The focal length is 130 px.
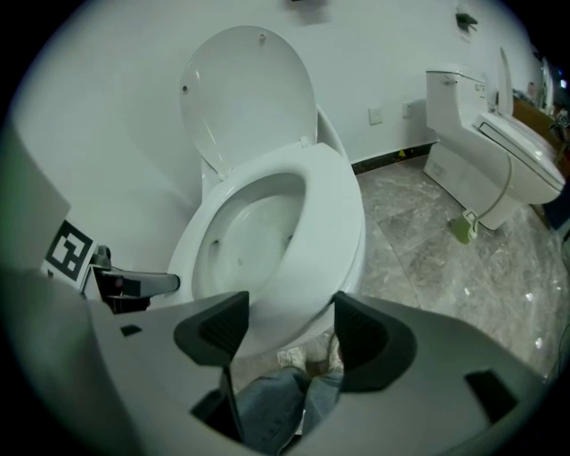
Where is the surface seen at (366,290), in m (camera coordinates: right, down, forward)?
(0.291, 0.243, 0.442)

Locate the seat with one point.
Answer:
(335,213)

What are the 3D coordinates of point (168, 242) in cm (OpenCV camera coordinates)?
(-67.0, 9.0, 59.9)

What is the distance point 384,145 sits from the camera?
664mm

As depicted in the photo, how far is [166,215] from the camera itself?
613mm

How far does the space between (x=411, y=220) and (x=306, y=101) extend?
65.6cm

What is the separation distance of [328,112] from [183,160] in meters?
0.82

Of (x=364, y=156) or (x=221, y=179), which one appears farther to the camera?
(x=364, y=156)

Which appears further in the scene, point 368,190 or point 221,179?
point 368,190

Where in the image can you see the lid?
(245,99)

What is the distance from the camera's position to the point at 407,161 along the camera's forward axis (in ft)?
2.36

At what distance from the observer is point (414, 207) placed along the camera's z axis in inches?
21.04

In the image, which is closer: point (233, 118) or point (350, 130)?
point (233, 118)

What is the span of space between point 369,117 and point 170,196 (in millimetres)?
1235

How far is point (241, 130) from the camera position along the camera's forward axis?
12.31 inches

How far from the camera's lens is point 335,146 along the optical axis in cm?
26.1

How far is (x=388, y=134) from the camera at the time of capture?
60.4cm

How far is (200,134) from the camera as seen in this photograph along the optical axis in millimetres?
309

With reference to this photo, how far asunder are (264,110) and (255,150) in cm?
10.9
